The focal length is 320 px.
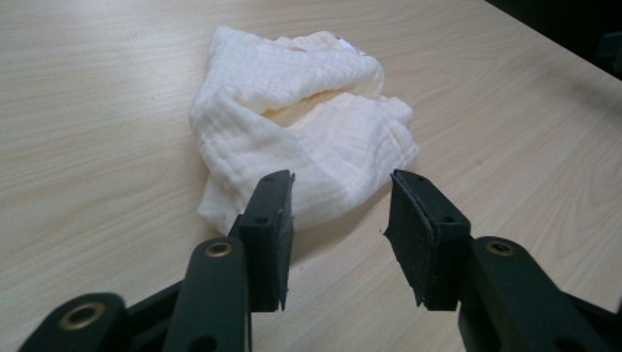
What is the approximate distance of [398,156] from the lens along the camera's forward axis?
0.667 ft

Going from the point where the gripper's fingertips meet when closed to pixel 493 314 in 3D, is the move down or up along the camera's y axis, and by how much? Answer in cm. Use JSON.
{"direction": "down", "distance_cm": 1.7}

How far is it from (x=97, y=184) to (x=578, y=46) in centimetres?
67.9

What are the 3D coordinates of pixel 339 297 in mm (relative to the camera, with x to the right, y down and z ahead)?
(14, 61, 161)

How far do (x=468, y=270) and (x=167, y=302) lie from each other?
64 millimetres

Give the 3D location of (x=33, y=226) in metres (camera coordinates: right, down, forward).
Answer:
(-0.129, 0.023, 0.147)

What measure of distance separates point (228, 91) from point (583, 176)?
29.9cm

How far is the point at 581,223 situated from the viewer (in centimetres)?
23.5

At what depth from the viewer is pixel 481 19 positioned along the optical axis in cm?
46.0

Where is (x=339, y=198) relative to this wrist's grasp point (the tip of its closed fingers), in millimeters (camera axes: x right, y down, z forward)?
(5, 4, 48)

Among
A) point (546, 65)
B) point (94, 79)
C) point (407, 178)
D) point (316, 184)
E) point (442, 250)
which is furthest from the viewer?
point (546, 65)

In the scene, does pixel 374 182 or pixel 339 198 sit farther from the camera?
pixel 374 182

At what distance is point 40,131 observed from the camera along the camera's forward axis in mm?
177

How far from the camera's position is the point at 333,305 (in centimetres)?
15.8

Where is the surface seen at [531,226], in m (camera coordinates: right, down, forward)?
(0.153, 0.035, 0.220)

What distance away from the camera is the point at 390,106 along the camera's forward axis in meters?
0.225

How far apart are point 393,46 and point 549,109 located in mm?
177

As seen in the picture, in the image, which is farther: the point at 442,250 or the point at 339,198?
the point at 339,198

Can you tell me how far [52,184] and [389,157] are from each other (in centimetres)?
18.4

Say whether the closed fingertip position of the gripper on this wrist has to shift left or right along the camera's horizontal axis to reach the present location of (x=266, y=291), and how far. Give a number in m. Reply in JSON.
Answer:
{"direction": "left", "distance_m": 0.020}

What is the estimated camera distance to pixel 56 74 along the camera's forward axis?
8.09 inches

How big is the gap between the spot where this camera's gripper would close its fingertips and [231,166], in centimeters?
5.8

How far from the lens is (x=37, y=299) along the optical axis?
131mm

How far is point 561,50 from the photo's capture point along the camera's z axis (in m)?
0.454

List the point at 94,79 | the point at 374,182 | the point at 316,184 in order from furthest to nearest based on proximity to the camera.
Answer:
the point at 94,79 → the point at 374,182 → the point at 316,184

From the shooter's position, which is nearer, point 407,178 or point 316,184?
point 407,178

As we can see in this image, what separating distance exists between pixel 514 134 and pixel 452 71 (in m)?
0.094
